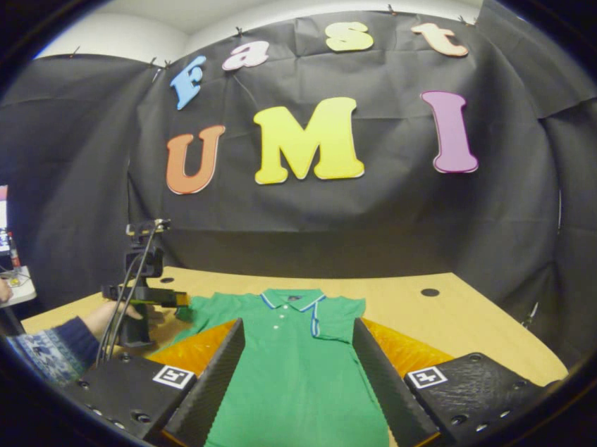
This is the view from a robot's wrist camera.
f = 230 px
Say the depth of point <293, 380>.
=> 26.8 cm.
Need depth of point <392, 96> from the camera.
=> 58.1 cm.
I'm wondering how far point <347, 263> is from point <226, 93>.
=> 88.9 cm.
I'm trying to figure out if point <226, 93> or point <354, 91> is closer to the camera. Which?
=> Point <354, 91>.
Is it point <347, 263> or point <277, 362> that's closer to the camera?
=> Point <277, 362>.
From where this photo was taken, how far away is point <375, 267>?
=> 66.7 cm.
